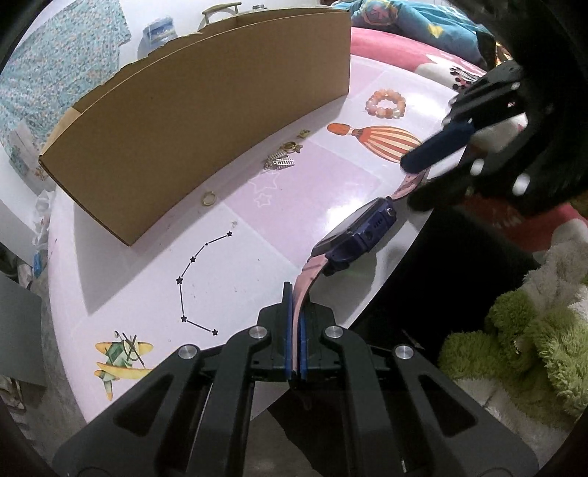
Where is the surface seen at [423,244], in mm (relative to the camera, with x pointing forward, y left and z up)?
(138, -88, -7)

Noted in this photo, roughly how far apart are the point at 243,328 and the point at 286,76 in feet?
0.65

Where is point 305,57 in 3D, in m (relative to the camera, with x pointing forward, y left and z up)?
(0.159, -0.009, 0.160)

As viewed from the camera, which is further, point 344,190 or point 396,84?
point 396,84

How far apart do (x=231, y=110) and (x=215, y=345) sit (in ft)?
0.55

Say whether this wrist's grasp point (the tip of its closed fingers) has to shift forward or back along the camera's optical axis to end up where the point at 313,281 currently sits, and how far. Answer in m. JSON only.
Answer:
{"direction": "back", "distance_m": 0.035}

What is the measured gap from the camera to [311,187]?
167mm

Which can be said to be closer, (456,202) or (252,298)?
(456,202)

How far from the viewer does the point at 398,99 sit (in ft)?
0.72

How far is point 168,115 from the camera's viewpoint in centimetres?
11.7

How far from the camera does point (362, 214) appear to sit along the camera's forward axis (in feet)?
0.34

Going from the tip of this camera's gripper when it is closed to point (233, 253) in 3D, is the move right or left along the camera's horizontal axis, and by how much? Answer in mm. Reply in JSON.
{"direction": "left", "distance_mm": 41}

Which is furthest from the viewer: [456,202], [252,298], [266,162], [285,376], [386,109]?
[386,109]

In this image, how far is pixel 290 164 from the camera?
0.18 m

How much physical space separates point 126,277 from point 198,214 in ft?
0.27

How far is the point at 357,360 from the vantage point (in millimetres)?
62

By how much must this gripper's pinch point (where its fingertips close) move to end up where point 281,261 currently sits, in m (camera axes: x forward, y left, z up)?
(0.009, 0.009, 0.017)

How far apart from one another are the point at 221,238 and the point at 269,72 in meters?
0.14

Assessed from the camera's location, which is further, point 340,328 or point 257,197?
point 257,197

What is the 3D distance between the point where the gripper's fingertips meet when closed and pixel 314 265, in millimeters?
37

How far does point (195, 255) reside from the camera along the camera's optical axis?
14.6 cm

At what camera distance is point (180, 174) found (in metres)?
0.16

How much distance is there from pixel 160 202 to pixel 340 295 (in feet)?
0.50

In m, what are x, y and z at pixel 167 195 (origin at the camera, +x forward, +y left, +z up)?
(0.159, 0.103, 0.031)

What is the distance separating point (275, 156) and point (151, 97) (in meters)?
0.12

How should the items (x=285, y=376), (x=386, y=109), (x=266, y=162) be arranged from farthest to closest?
1. (x=386, y=109)
2. (x=266, y=162)
3. (x=285, y=376)

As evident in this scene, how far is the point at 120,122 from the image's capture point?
0.09 m
